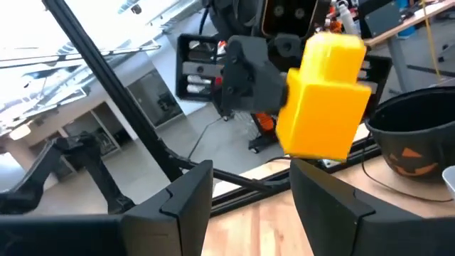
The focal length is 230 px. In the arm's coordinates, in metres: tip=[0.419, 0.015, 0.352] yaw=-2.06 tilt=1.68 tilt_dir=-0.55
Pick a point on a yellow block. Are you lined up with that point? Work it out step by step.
Yellow block: at (320, 117)
Spot straight below the gripper: below the picture
Gap right in the picture ≈ 0.040 m
Gap up in the picture ≈ 0.005 m
Picture right, in the arm's axes = (cos(yaw), sin(yaw)) = (cos(-2.06), sin(-2.06)) = (-0.470, -0.883)
Picture up, in the arm's axes = (-sin(yaw), cos(yaw)) = (0.883, -0.470)
Move = gap right × picture right + gap up × picture up = 0.040 × (-0.470, -0.883) + 0.005 × (0.883, -0.470) = (-0.014, -0.038) m
Target = tip + move = (0.419, 0.015) + (-0.014, -0.038) = (0.405, -0.023) m
Length of the move = √((-0.014)² + (-0.038)²) = 0.040 m
Lined up (within 0.02 m)? 0.040 ≥ 0.02, so no
